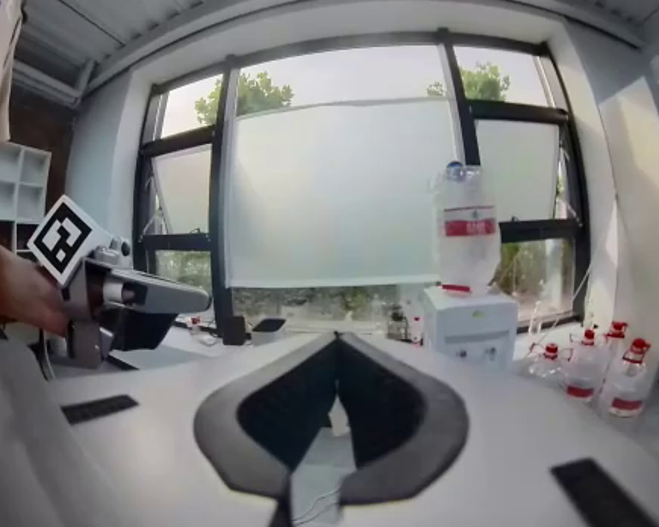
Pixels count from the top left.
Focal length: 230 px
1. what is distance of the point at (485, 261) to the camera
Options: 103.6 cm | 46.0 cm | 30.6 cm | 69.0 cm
69.0 cm
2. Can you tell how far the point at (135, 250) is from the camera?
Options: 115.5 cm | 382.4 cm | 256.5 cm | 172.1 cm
172.1 cm
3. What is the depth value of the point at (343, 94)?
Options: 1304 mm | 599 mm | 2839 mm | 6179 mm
1304 mm
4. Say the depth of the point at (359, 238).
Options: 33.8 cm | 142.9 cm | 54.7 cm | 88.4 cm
142.9 cm
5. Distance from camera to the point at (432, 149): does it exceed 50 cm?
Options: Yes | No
Yes
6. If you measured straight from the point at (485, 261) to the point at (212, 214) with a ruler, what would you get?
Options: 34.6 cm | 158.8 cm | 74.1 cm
158.8 cm
